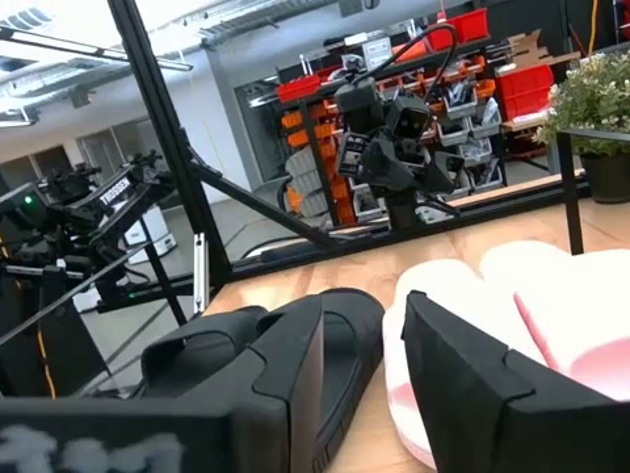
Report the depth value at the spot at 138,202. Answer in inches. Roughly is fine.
About 32 in.

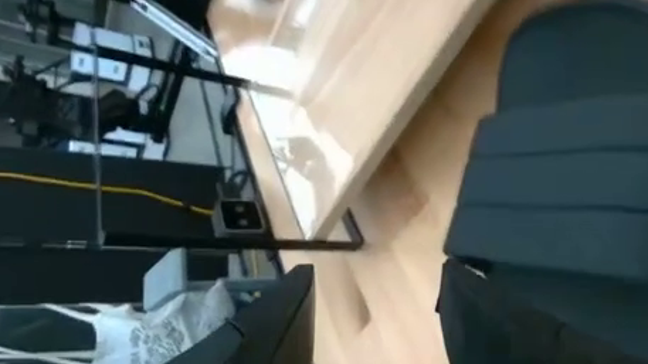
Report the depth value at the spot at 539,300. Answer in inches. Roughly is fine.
About 7 in.

